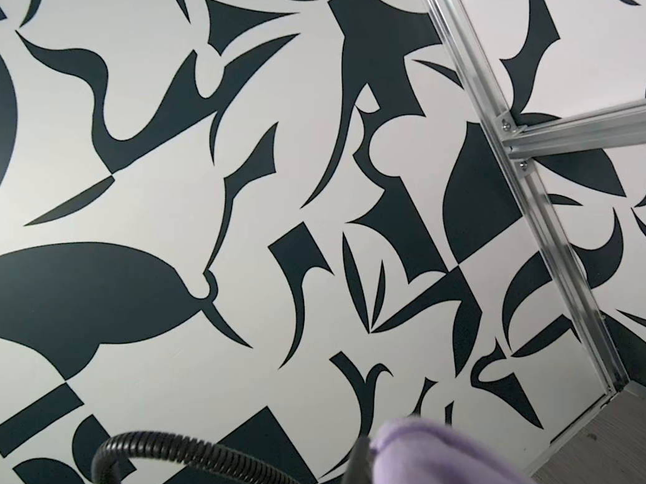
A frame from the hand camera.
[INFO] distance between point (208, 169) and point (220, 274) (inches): 5.0
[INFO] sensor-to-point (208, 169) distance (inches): 21.7
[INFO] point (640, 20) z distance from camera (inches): 12.7
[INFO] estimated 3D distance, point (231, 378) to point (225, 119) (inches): 12.4
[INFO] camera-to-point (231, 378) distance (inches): 23.2
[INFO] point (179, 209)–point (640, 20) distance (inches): 20.8
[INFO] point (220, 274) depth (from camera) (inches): 22.4
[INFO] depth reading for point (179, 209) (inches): 21.8
